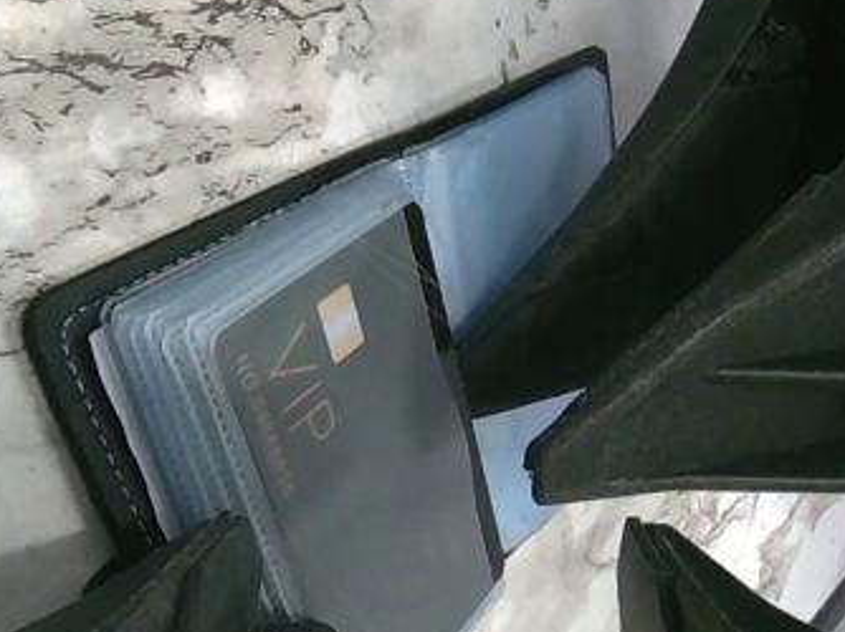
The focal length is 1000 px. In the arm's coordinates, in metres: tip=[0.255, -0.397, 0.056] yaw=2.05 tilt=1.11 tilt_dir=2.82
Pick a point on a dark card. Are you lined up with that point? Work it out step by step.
Dark card: pixel (337, 367)
Going straight down, the gripper lands at: (321, 519)
Offset right in the image ≈ 0.006 m
Offset up in the image ≈ 0.024 m
Image right, in the arm's axes = (cos(yaw), sin(yaw)) = (cos(2.05), sin(2.05)) = (-0.461, 0.887)
Image up, in the arm's axes = (-sin(yaw), cos(yaw)) = (-0.887, -0.461)
Move = offset right * image right + offset up * image up = 0.006 * (-0.461, 0.887) + 0.024 * (-0.887, -0.461) = (-0.024, -0.006) m
Goal = tip + move = (0.255, -0.397) + (-0.024, -0.006) = (0.231, -0.403) m
Length of the move = sqrt((-0.024)^2 + (-0.006)^2) = 0.025 m
Lined up (within 0.02 m)? 0.025 >= 0.02, so no
